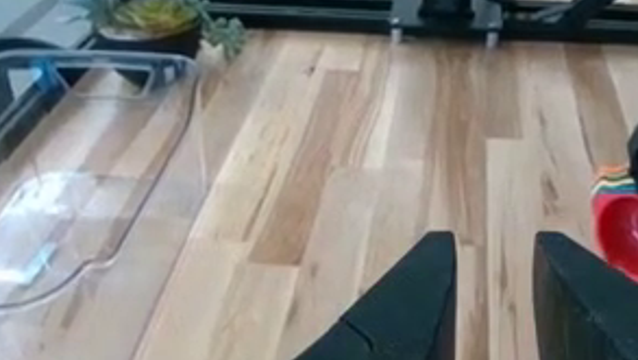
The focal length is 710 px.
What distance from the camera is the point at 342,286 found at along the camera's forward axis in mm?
493

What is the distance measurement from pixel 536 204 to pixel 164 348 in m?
0.291

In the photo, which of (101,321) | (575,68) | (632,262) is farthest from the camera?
(575,68)

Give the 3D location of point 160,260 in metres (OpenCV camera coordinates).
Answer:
(-0.109, 0.056, 0.529)

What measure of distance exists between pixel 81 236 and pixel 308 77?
0.281 m

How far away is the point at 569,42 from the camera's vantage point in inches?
30.19

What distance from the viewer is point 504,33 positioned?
77.5 centimetres

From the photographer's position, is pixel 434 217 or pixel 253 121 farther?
pixel 253 121

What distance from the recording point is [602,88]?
68.1 centimetres

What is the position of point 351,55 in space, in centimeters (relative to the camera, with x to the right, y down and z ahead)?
(3.7, -13.6, 77.0)

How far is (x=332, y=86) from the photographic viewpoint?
2.356ft

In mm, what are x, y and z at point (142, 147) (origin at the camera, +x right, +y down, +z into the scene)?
(-150, -29, 647)

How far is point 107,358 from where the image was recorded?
1.516ft

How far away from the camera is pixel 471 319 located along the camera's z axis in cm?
45.8

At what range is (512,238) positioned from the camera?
0.516 meters

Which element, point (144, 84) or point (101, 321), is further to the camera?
point (144, 84)

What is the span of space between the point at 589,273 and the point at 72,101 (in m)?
0.691

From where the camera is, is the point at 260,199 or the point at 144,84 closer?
the point at 260,199

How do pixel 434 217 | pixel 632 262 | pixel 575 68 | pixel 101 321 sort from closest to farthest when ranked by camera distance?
1. pixel 632 262
2. pixel 101 321
3. pixel 434 217
4. pixel 575 68

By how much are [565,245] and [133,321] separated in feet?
1.393

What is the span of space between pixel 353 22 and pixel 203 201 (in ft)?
1.102

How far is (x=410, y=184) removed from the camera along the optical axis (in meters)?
0.577

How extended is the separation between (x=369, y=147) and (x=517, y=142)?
133 mm
